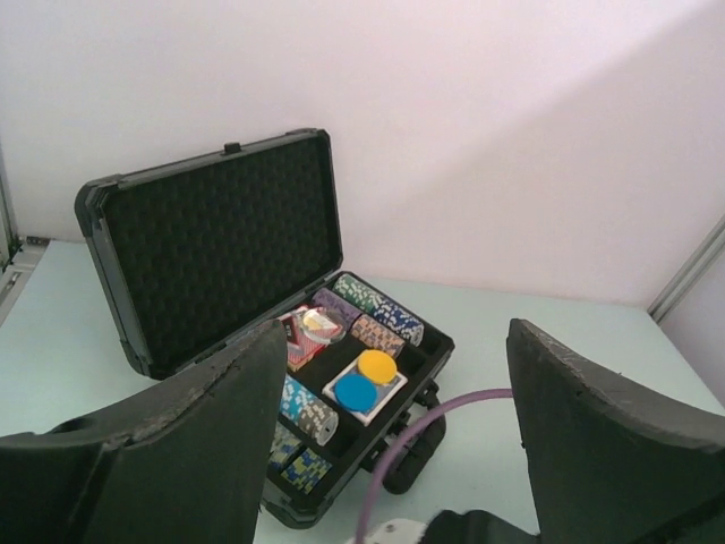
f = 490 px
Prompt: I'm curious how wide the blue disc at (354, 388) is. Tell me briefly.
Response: Best guess: 5.0 cm.

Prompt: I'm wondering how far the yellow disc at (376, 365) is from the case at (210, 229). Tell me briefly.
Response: My estimate is 25.3 cm.

